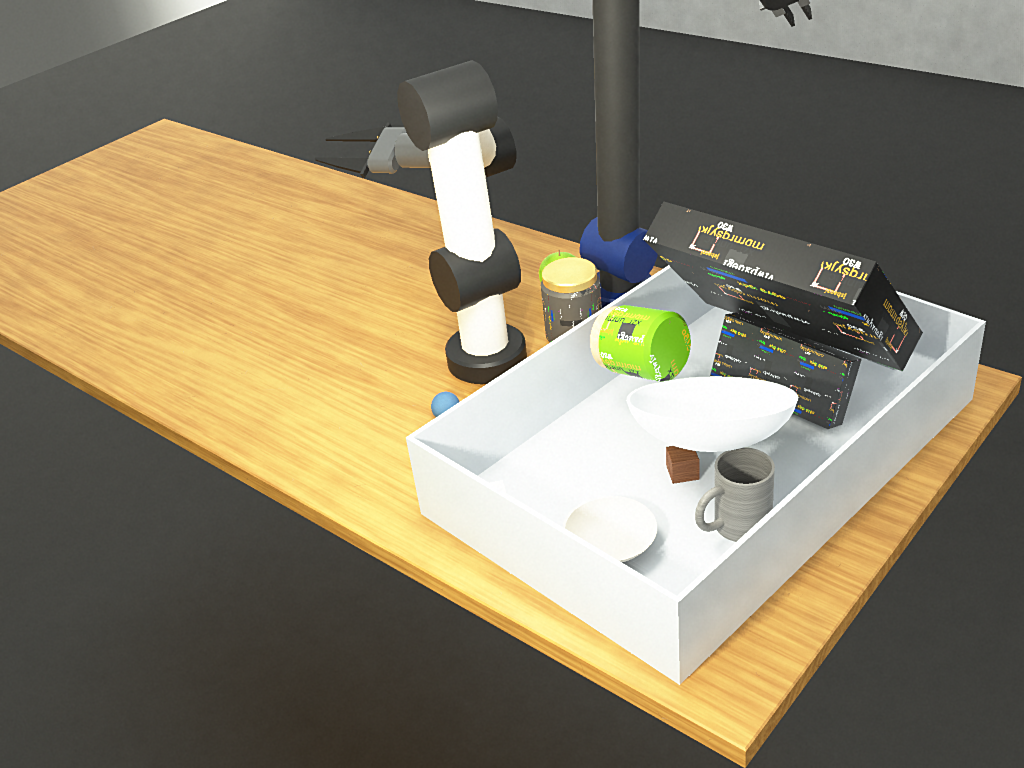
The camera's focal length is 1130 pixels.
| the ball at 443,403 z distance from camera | 1.50 m |
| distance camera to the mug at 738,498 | 1.24 m |
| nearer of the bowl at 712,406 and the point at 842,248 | the bowl at 712,406 |
